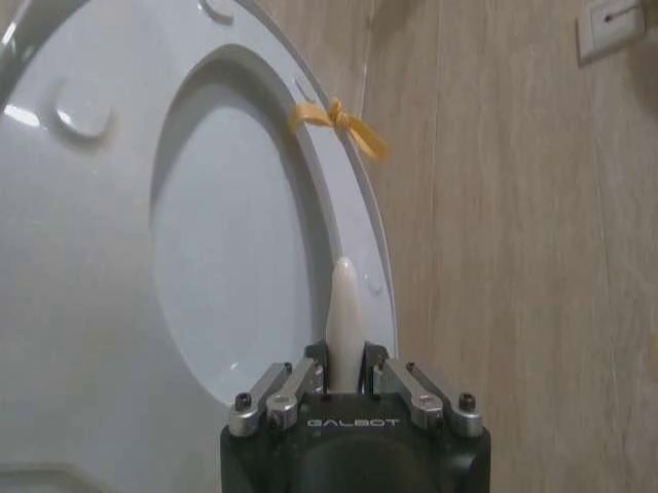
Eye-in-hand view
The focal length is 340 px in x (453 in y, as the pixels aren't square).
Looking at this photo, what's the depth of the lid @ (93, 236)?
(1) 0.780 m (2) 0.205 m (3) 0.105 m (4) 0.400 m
(2) 0.205 m
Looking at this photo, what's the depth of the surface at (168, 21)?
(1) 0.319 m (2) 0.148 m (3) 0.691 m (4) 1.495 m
(1) 0.319 m
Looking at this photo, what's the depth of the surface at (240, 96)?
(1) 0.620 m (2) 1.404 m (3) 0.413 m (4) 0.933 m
(3) 0.413 m
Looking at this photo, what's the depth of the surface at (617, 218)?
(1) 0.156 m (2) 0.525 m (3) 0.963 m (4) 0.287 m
(2) 0.525 m
